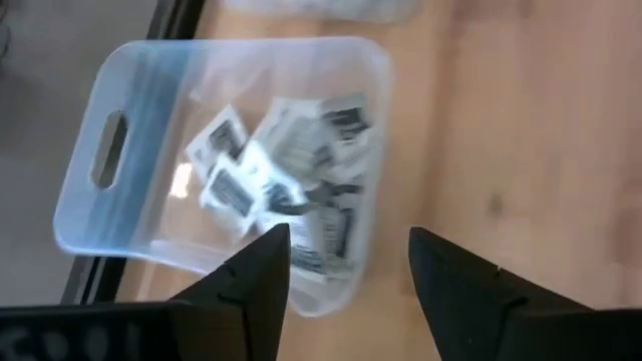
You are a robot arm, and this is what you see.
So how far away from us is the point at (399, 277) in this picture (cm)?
Approx. 21.1 cm.
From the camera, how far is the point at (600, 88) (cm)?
Approx. 19.9 cm.
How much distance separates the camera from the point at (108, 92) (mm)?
Approx. 220 mm.
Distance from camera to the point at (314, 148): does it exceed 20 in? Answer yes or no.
No.
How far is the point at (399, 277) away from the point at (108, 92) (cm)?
Approx. 23.2 cm.
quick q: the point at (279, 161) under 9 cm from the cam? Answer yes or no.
No.
